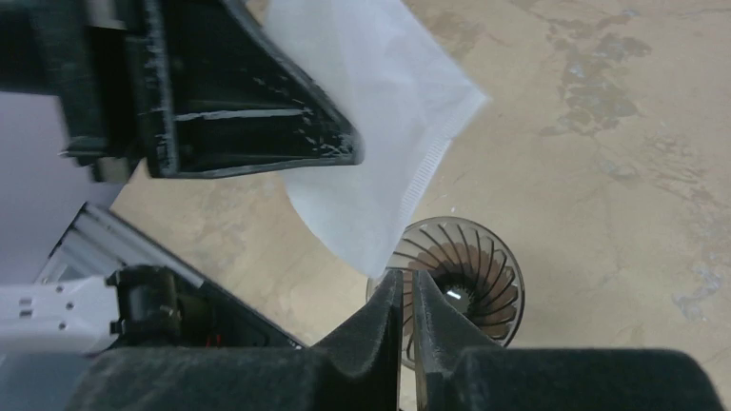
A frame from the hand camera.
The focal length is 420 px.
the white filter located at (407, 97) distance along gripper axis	7.7 centimetres
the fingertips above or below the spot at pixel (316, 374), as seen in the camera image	above
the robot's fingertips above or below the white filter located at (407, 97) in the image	below
